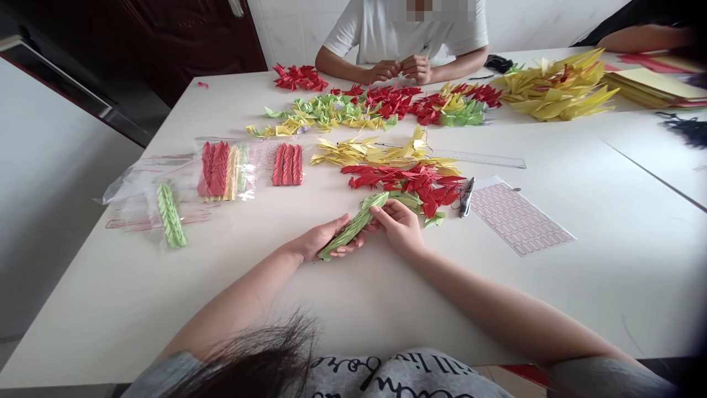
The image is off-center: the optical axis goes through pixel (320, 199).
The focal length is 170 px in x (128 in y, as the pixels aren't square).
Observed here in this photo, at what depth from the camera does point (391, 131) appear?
509 millimetres

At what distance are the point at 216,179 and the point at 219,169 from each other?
0.109 feet

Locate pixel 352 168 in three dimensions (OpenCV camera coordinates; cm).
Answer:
(7.5, -9.6, 40.5)

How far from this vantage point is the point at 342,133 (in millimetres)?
506

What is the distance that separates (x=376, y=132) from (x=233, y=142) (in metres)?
0.395

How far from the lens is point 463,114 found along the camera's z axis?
500 millimetres

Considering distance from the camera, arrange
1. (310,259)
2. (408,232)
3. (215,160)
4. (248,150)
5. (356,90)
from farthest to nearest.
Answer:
(356,90) → (248,150) → (215,160) → (310,259) → (408,232)

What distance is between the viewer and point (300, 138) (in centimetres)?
48.9

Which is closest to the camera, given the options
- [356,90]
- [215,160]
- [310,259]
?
[310,259]

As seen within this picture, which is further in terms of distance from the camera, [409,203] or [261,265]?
[409,203]

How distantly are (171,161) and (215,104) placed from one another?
37.9 centimetres

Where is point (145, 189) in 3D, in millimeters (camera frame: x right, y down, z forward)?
(-406, -31, 405)

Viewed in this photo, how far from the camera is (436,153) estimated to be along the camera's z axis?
43.9 cm

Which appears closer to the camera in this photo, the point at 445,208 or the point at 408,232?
the point at 408,232

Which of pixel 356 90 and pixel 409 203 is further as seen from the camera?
pixel 356 90

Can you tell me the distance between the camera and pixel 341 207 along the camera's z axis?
0.363 metres

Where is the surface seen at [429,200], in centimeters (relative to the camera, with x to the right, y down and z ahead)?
(20.9, 0.2, 33.2)

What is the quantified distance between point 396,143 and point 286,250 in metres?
0.448

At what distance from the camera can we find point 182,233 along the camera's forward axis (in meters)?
0.360

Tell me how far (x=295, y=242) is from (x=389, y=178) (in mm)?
251

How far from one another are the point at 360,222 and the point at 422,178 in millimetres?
191

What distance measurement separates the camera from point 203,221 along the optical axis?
14.80 inches

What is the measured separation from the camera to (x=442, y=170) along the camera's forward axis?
1.304ft
